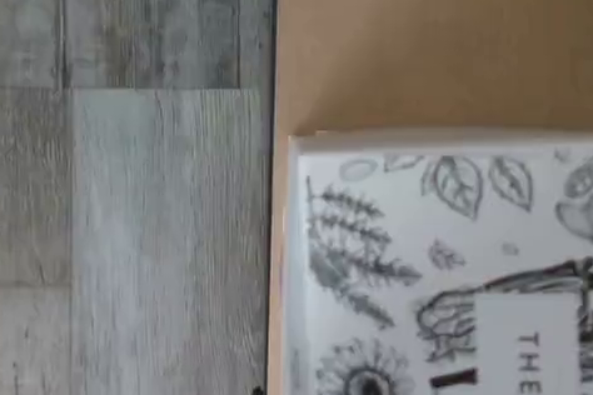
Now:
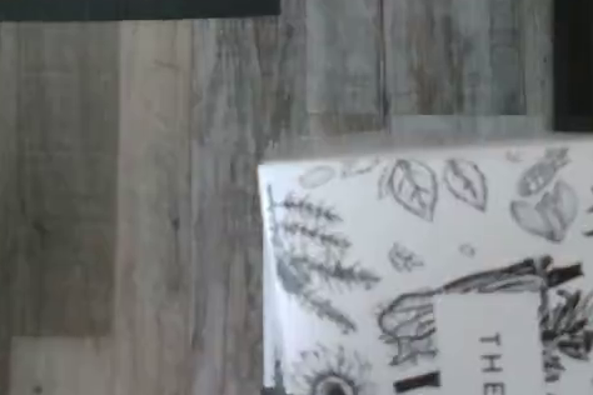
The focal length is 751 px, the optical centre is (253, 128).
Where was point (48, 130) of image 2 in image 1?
out of view
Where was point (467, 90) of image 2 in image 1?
[168, 56]
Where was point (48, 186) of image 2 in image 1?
out of view
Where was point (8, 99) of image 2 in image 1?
out of view
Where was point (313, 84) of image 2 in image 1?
out of view
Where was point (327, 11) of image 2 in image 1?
out of view
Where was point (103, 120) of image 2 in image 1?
out of view
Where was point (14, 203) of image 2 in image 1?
out of view
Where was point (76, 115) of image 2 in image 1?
out of view
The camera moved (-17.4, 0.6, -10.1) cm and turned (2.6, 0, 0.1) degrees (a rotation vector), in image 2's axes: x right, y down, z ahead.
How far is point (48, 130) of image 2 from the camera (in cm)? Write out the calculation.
Same point in image 1: out of view, so can't triangulate
Depth by eye ~ 47.7 cm
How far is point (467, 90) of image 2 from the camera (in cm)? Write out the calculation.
Same point in image 1: (168, 56)
Lens distortion: small
With the camera's turn undone = (168, 56) rotated by (-2.6, 0, -0.1) degrees = (168, 90)
Disparity in x = 168 - 467 = -299 px
Pixels from centre = 168 - 253 = -85 px
Depth = (focal length * move right - pixels from centre * move ahead) / disparity = (751 * (-17.4) - (-85) * (-10.1)) / (-299) = (-13067.4 - 858.5) / (-299) = -13925.9 / (-299) = 46.6 cm
